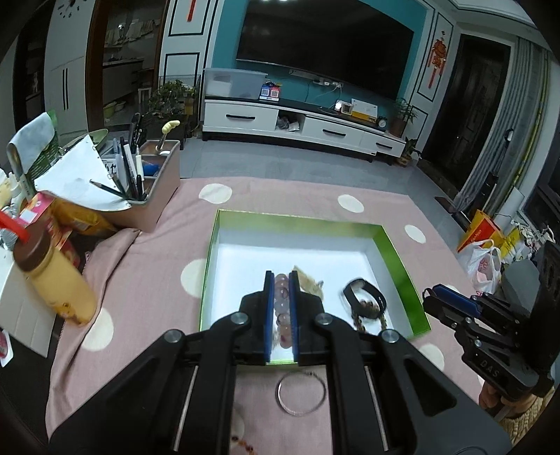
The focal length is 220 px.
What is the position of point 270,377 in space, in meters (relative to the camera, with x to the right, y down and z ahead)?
(-0.012, 0.182, 0.204)

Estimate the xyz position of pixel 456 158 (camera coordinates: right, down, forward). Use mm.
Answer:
(2436, -882, 2131)

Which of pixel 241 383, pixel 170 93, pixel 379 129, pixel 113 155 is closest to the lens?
pixel 241 383

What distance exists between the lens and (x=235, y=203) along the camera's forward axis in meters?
0.428

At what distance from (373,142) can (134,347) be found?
7.354 ft

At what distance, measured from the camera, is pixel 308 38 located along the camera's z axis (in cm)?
135.4

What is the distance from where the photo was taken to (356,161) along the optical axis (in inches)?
79.08

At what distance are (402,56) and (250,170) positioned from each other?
6.615ft

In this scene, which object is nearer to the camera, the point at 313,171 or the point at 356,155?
the point at 313,171

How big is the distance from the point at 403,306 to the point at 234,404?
26.2cm

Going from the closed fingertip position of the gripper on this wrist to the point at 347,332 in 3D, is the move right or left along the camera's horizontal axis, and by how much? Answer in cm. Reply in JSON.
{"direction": "right", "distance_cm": 2.4}

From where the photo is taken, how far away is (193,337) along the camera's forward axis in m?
0.067

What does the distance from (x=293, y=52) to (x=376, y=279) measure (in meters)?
1.921

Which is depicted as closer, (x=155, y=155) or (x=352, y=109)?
(x=155, y=155)

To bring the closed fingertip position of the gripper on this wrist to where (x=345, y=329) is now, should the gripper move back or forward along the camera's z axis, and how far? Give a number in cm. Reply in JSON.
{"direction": "back", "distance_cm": 6.2}

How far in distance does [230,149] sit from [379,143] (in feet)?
4.769

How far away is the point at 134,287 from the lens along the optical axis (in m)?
0.245

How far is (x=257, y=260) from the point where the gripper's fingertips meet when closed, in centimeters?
20.4

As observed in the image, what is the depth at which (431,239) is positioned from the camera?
484 mm

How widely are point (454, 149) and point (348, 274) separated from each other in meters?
3.133

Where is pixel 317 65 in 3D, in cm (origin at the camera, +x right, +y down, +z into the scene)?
(33.6, -141.2, 154.6)

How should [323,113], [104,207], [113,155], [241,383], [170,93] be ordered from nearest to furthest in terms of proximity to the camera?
[241,383] < [104,207] < [113,155] < [170,93] < [323,113]

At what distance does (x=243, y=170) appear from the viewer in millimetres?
1431

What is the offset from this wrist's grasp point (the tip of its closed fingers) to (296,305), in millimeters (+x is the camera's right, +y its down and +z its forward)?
(8, 2, -41)

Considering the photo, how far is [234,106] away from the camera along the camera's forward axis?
58.57 inches

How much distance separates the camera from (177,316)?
236mm
